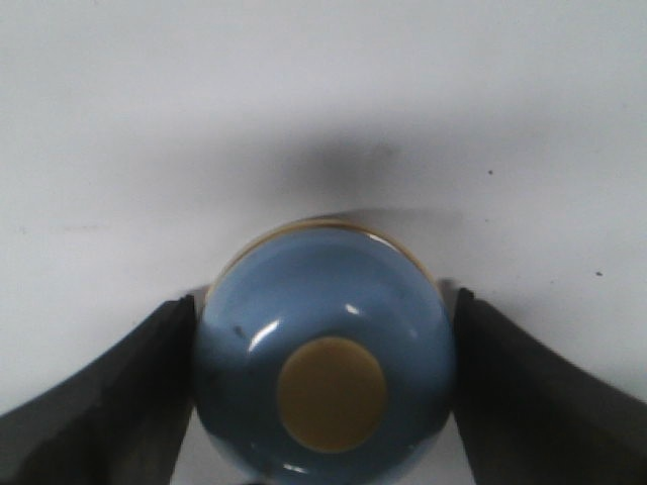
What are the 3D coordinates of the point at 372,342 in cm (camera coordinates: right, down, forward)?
(0.9, 2.3, 9.5)

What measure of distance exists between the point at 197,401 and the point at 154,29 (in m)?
0.096

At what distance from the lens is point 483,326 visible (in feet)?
0.323

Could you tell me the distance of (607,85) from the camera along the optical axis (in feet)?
0.451

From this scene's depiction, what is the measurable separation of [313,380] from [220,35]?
0.309ft

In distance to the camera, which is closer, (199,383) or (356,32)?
(199,383)

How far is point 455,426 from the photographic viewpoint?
0.133m

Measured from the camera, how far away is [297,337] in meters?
0.094

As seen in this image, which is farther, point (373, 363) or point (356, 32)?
point (356, 32)

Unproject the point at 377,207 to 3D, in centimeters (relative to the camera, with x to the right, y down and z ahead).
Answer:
(1.4, -0.3, 13.5)

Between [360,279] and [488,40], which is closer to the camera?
[360,279]

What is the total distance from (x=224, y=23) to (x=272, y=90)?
0.022 meters

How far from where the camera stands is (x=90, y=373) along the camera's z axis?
8.2 centimetres

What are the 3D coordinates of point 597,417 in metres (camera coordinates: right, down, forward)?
(0.038, 0.028, 0.070)

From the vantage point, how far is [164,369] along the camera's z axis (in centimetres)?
9.5

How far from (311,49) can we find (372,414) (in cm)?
9.4

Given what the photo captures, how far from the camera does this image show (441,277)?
135 mm

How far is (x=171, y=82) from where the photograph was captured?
13.4 centimetres

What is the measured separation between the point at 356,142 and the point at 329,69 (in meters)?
0.021

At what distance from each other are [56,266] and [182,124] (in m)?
0.050

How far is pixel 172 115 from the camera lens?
0.133m
